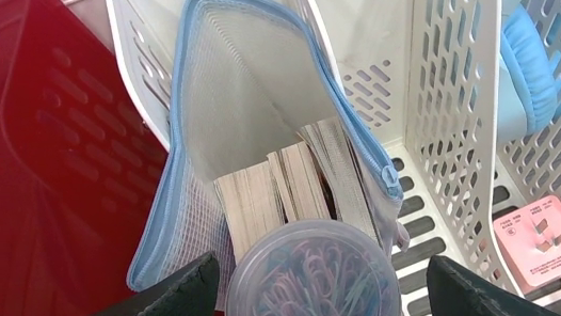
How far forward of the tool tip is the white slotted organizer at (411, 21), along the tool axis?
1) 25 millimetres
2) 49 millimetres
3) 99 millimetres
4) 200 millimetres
4)

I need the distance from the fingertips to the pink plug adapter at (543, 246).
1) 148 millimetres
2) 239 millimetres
2)

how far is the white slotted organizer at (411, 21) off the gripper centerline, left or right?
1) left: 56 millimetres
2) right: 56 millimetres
2)

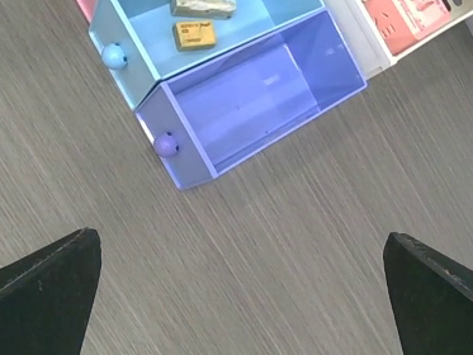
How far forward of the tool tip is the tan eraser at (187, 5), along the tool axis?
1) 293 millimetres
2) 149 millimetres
1)

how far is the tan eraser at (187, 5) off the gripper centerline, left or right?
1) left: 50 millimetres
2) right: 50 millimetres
1)

